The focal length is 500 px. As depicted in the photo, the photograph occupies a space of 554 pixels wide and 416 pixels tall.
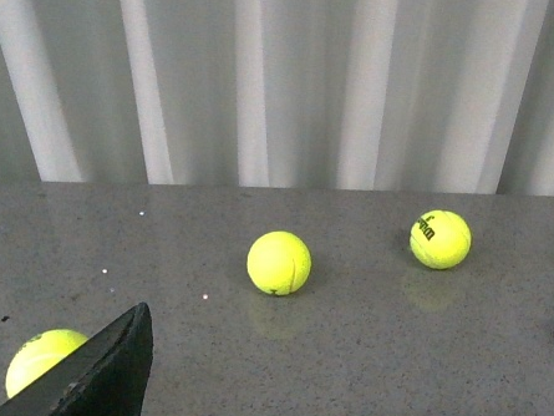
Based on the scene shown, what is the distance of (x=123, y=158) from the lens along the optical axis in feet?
2.444

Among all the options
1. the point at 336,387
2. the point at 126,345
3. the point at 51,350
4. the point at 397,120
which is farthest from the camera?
the point at 397,120

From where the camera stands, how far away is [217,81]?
0.685 metres

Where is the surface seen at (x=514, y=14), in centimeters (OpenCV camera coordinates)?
(29.6, -24.1, 60.5)

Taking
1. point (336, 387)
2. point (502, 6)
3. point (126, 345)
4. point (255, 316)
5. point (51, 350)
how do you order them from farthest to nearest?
point (502, 6), point (255, 316), point (336, 387), point (51, 350), point (126, 345)

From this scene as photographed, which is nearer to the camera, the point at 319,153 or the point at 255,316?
the point at 255,316

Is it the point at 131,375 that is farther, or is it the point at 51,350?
the point at 51,350

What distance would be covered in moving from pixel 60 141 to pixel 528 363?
25.26 inches

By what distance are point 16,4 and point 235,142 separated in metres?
0.311

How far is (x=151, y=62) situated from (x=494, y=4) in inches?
17.23

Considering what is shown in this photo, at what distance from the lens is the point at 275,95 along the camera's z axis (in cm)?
66.4

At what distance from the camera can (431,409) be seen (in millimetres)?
403

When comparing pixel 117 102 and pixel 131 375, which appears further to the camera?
pixel 117 102

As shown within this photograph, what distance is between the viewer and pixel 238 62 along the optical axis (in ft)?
2.141

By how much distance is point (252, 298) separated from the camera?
524 mm

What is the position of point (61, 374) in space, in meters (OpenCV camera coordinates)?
(-0.033, 0.026, 0.078)

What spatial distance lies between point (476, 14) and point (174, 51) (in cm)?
38.9

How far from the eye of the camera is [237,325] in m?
0.488

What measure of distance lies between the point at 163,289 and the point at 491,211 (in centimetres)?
47.0

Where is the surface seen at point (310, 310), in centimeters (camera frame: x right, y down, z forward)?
(3.5, 10.6, 50.8)

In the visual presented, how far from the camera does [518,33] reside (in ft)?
2.014

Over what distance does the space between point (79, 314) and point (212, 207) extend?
24.5 centimetres

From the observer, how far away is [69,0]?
633 millimetres
